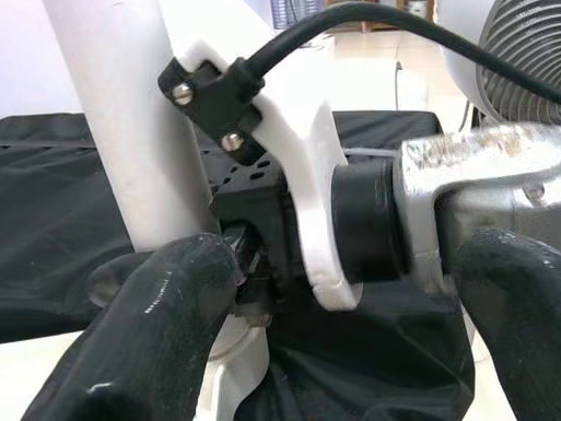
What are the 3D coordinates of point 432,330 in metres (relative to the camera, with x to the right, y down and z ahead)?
(0.082, 0.065, 0.230)

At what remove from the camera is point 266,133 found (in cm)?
14.6

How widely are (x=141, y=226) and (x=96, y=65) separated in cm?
6.6

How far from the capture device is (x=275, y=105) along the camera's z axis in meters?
0.140

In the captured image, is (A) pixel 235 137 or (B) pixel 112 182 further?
(B) pixel 112 182

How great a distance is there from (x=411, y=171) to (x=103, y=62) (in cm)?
11.5

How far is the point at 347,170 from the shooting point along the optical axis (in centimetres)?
16.3

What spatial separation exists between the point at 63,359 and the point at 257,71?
0.095 m

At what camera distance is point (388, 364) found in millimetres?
215

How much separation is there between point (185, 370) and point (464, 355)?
0.189m

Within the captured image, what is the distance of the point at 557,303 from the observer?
0.063m

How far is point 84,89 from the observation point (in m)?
0.173

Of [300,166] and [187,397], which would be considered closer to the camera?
[187,397]

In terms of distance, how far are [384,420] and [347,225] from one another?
0.324ft

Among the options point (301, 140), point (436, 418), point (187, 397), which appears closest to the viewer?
point (187, 397)

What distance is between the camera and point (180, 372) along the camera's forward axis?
0.069m

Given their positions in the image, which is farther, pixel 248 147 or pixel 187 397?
pixel 248 147

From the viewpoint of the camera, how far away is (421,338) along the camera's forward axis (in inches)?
8.86

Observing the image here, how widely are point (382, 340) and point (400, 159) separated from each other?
11.6cm

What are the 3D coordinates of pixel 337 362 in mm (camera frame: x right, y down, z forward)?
(30, 78, 223)

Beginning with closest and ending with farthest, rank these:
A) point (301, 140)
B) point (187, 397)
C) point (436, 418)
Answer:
point (187, 397) → point (301, 140) → point (436, 418)

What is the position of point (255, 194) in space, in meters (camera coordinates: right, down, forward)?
(-0.009, -0.006, 0.162)

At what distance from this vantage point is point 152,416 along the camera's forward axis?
60mm
